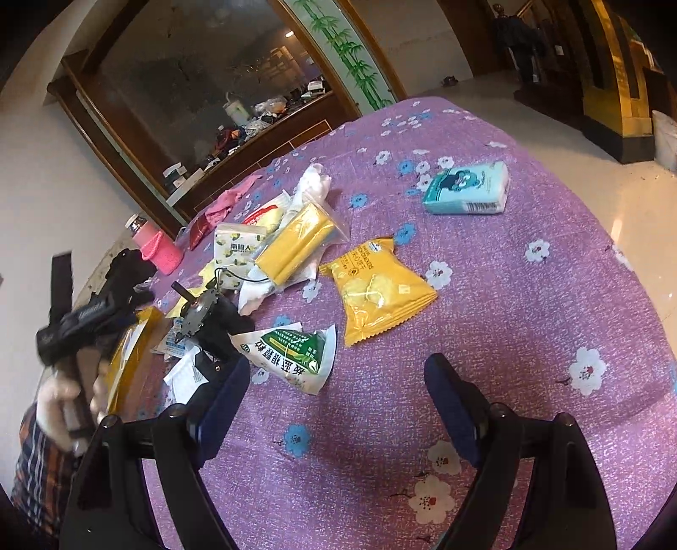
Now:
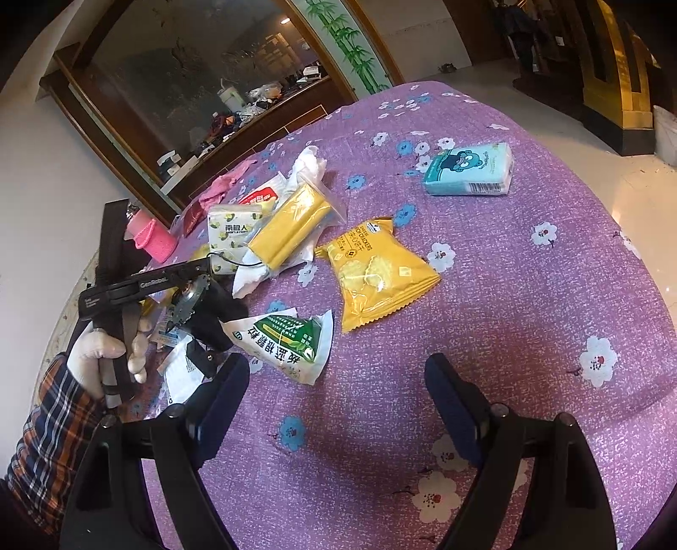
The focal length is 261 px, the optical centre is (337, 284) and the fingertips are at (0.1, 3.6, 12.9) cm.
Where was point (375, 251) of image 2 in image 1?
[376, 269]
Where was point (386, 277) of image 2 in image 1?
[387, 294]
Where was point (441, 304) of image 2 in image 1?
[437, 319]
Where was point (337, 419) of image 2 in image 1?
[339, 427]
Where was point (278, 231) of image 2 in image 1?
[283, 249]
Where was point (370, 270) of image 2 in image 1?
[371, 287]
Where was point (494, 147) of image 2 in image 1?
[491, 167]
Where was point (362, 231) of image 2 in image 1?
[364, 250]
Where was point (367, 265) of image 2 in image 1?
[368, 283]
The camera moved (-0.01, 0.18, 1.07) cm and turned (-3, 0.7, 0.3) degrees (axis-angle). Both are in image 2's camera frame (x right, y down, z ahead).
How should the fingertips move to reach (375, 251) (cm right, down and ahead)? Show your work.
In image 1: (376, 269)
Lens distortion: small
Corrected for the turn = (376, 269) rotated by (3, -0.7, -0.3) degrees = (373, 255)
Parallax in y = 255 - 251 = 4 px, too small to triangulate
Depth by eye ≈ 16.5 cm
Right of the camera = (x - centre x) · depth / focal length = (375 - 337) · 16.5 / 261 = 2.4 cm
Down from the camera = (y - centre y) · depth / focal length = (251 - 284) · 16.5 / 261 = -2.1 cm
Offset = (right, down, depth) - fingertips = (2.4, -2.1, 16.5) - (0.1, 3.6, 12.9) = (2.3, -5.7, 3.6) cm
Would closing now pinch that exact spot? no
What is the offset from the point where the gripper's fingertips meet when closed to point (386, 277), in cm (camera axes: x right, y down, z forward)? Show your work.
In image 1: (387, 294)
Lens distortion: small
Corrected for the turn = (387, 294) rotated by (3, -0.7, -0.3) degrees = (384, 280)
Parallax in y = 280 - 277 = 3 px, too small to triangulate
Depth by eye ≈ 15.4 cm
Right of the camera = (x - centre x) · depth / focal length = (386 - 337) · 15.4 / 261 = 2.9 cm
Down from the camera = (y - centre y) · depth / focal length = (277 - 284) · 15.4 / 261 = -0.4 cm
Offset = (right, down, depth) - fingertips = (2.9, -0.4, 15.4) - (0.1, 3.6, 12.9) = (2.8, -4.0, 2.5) cm
Would closing now pinch that exact spot? no
